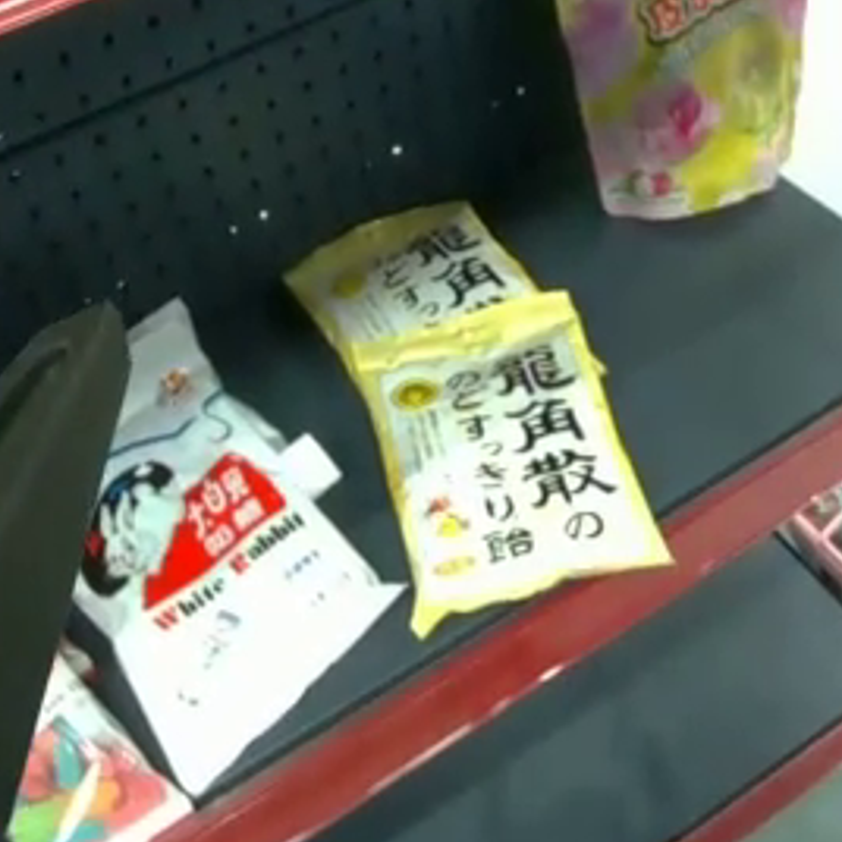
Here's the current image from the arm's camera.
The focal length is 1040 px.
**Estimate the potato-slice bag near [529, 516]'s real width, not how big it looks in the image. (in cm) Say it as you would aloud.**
Twelve centimetres

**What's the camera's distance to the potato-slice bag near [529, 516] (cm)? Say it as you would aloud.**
Fifty-three centimetres

